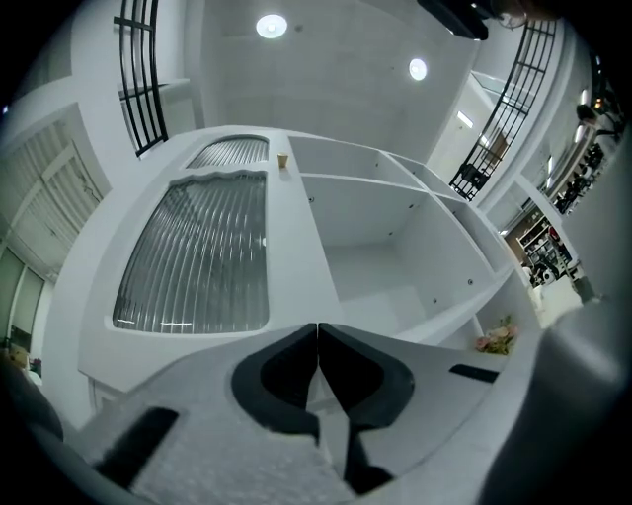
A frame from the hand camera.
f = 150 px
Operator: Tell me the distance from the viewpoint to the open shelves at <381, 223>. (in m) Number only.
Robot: 0.452
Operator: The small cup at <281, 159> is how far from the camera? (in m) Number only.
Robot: 0.230
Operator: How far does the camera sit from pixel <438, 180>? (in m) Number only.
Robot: 0.548
